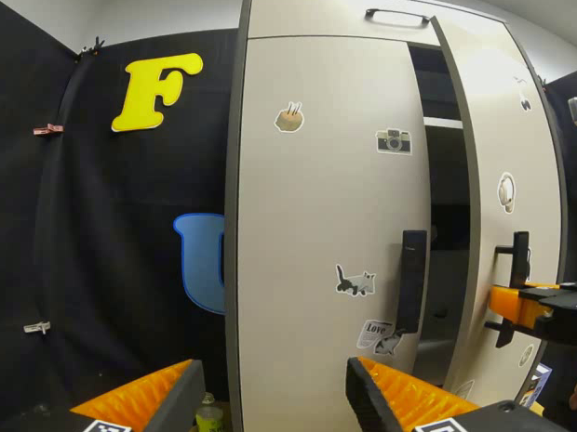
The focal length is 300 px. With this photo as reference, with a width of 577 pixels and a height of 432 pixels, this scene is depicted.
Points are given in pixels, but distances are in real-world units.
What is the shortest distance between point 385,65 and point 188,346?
3.008 ft

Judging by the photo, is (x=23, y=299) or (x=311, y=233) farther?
(x=23, y=299)

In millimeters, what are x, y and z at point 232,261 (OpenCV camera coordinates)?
(-73, 67, 378)

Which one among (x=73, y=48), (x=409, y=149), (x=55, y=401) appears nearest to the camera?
(x=409, y=149)

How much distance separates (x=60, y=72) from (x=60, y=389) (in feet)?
4.224

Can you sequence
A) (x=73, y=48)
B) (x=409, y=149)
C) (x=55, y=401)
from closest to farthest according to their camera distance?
(x=409, y=149)
(x=55, y=401)
(x=73, y=48)

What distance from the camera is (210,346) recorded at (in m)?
0.770

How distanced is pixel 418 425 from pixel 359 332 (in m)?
0.317

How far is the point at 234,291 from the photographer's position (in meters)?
0.377

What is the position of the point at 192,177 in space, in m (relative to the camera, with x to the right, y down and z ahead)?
(-0.266, -0.122, 0.791)

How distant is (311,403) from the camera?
1.208ft

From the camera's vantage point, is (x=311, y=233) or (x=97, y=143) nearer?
(x=311, y=233)

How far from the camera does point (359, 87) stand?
1.251ft

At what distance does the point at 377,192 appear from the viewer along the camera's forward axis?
37.3 centimetres

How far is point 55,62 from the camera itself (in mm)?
677

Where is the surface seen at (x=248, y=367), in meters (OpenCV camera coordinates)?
(-0.056, 0.247, 0.374)

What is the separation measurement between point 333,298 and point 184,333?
0.603 meters

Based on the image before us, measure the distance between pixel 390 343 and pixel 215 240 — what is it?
1.827 ft

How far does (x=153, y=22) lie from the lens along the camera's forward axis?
837 millimetres

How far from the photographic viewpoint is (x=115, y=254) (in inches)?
29.85

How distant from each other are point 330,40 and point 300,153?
0.228m

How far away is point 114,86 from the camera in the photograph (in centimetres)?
78.9
